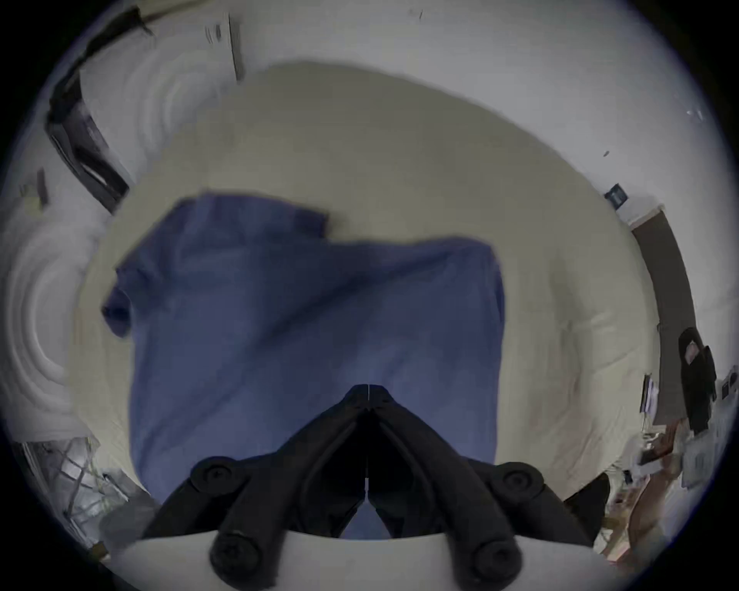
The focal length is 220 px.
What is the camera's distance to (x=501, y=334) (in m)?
0.24

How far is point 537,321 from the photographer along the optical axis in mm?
251

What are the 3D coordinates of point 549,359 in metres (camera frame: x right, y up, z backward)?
(0.266, -0.094, -0.244)

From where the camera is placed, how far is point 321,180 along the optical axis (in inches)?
9.63

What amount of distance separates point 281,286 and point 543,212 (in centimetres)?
48.5

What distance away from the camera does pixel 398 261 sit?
0.23 meters

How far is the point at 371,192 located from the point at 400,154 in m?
0.10

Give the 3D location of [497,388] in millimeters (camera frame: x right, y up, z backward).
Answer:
(159, -115, -227)

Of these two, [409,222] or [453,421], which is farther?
[409,222]

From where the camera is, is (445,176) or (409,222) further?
(445,176)

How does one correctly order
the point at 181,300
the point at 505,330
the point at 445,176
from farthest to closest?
the point at 445,176 > the point at 505,330 > the point at 181,300

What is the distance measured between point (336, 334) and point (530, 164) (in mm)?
611

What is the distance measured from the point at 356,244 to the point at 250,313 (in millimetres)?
130

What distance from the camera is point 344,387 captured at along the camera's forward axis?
0.636 ft

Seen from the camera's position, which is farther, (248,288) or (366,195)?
(366,195)

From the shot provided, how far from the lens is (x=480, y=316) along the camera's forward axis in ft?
0.79

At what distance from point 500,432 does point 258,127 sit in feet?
1.90

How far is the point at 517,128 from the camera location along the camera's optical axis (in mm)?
479

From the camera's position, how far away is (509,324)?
243 millimetres

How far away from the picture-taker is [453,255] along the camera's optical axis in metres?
0.25

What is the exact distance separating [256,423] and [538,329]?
0.37m

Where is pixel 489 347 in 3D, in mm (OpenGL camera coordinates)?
(145, -62, -235)

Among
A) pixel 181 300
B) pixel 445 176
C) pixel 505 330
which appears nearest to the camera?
pixel 181 300
